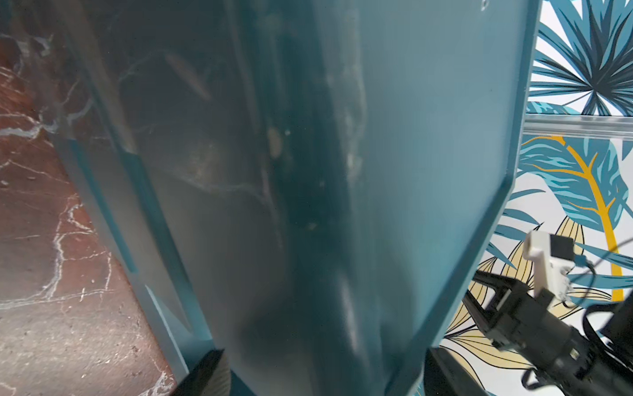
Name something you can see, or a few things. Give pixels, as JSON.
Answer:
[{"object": "cabinet", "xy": [361, 111]}]

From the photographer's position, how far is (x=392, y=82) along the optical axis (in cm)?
6.4

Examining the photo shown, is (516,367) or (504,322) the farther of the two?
(516,367)

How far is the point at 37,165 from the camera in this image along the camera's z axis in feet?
0.628

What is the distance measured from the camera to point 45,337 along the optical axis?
0.212 meters

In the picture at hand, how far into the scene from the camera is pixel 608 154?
2.033 ft

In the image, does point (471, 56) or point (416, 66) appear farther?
point (471, 56)

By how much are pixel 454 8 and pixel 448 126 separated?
30 mm

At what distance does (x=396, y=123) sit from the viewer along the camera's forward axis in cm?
6.9

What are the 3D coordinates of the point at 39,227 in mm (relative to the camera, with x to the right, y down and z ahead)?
(-179, 18, 198)

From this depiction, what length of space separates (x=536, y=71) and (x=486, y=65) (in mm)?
634

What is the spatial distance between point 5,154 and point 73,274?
8.4 centimetres

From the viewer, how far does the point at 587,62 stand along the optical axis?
51.8cm

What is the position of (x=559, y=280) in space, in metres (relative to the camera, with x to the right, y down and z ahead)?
(0.300, 0.095, 0.361)

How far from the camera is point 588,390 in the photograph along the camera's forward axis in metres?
0.302

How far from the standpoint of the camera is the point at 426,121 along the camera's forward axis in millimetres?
80

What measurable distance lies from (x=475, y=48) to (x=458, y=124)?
23mm

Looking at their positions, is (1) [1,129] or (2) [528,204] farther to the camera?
(2) [528,204]
